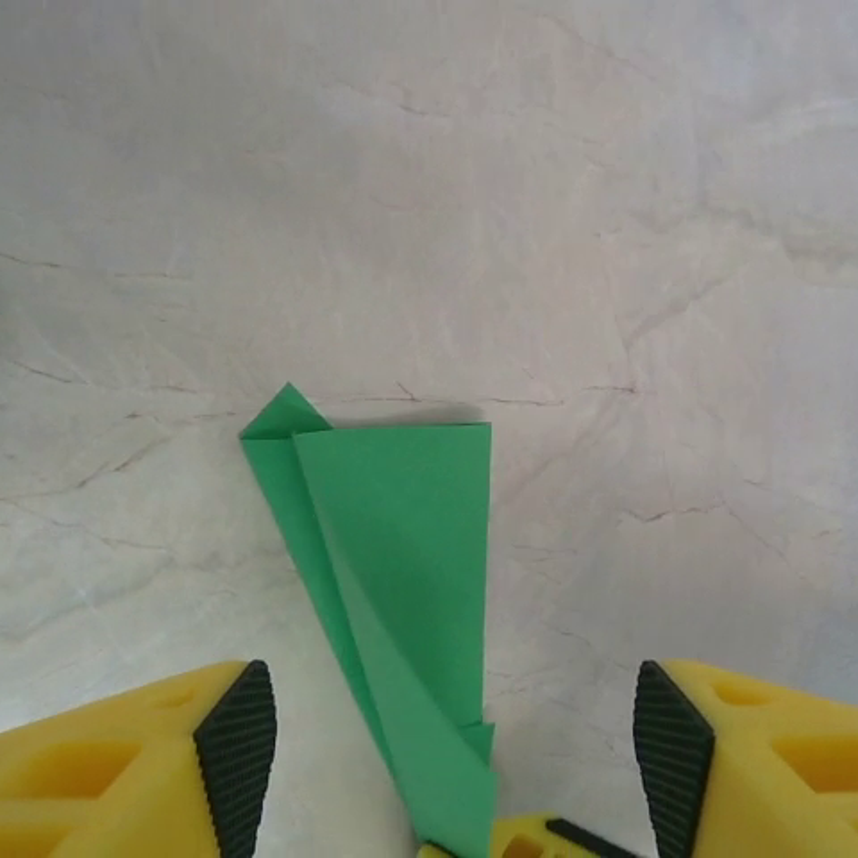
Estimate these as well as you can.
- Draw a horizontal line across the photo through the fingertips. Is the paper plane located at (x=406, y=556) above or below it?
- above
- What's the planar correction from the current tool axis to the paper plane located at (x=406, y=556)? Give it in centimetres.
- 1.3 cm left, 5.2 cm down
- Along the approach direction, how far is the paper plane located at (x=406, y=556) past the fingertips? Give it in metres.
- 0.103 m
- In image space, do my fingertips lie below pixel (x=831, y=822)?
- no
